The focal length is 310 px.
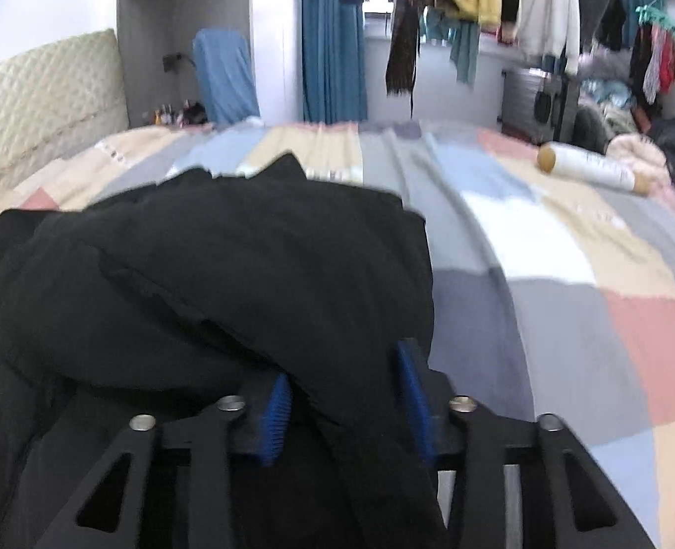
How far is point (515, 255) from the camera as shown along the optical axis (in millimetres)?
281

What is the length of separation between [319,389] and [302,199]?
84 millimetres

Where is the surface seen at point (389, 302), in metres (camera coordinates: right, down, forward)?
(0.021, 0.011, 0.121)

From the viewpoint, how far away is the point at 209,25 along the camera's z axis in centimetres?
90.6

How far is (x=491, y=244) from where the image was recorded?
0.286 m

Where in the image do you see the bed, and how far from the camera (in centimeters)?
[570,283], 24.7 centimeters

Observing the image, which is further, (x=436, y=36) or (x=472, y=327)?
(x=436, y=36)

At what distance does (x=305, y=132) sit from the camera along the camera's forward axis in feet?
2.078

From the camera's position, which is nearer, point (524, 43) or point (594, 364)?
point (594, 364)

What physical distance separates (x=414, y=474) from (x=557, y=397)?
0.478 feet

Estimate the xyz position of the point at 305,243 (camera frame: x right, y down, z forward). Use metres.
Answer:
(-0.013, -0.012, 0.119)

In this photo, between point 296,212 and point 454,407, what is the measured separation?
0.322 ft

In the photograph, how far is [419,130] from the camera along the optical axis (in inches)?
24.53

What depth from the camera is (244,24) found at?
907mm

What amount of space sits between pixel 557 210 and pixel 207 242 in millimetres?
468

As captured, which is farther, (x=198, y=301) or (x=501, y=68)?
(x=501, y=68)

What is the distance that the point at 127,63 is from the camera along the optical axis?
75.3 centimetres

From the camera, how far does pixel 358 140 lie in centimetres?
57.4
